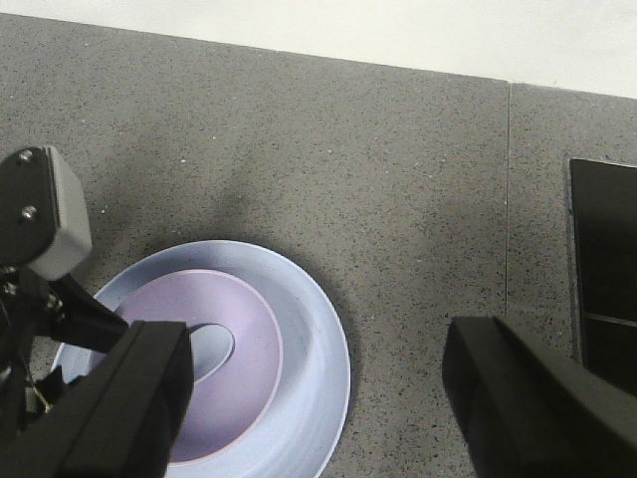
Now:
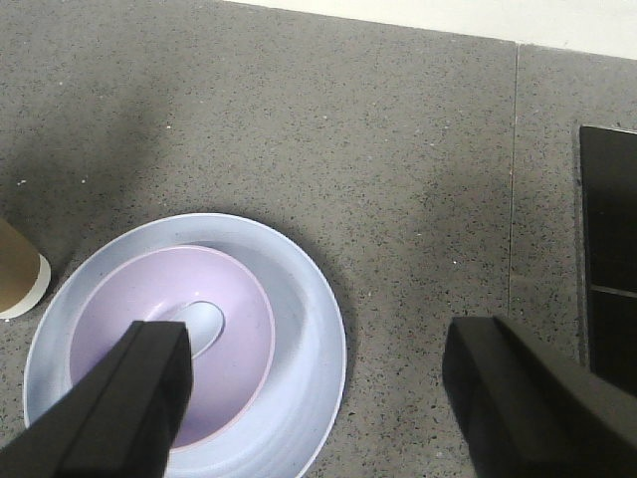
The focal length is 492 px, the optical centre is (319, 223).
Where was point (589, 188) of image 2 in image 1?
[580, 217]
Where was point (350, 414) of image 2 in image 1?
[354, 433]
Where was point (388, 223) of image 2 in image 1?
[389, 250]
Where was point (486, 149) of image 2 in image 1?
[481, 181]
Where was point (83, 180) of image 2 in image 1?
[102, 210]
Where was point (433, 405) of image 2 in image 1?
[434, 425]
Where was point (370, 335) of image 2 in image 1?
[373, 356]
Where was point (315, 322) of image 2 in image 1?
[320, 343]
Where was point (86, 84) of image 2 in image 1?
[106, 121]
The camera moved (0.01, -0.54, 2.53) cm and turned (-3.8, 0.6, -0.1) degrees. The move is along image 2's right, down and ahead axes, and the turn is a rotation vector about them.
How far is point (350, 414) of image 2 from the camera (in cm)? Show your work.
Same point in image 1: (354, 433)
Lens distortion: small
Corrected for the turn = (354, 433) rotated by (3.8, -0.6, 0.1) degrees = (348, 395)
Shift in y = 395 - 414 = -19 px
Pixels from centre = 395 - 223 = 172 px
Depth = (focal length * move down - pixels from centre * move ahead) / shift = (492 * (-0.54) - 172 * 2.53) / (-19) = (-265.68 - 435.16) / (-19) = -700.84 / (-19) = 36.9 cm
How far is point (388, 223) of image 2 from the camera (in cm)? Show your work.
Same point in image 1: (389, 250)
Lens distortion: small
Corrected for the turn = (389, 250) rotated by (3.8, -0.6, 0.1) degrees = (384, 217)
Shift in y = 217 - 223 = -6 px, too small to triangulate
Depth by eye: about 43.3 cm
